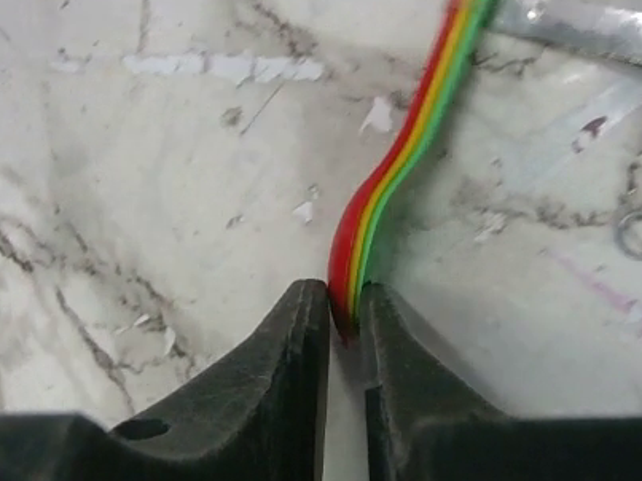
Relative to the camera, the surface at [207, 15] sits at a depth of 17.4 centimetres.
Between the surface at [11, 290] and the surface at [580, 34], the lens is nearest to the surface at [580, 34].
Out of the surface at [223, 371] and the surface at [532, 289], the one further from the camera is the surface at [532, 289].
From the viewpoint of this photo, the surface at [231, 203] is 17.0 centimetres away.
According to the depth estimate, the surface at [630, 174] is 13.1 centimetres from the camera.
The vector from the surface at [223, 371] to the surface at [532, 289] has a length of 7.1 centimetres.
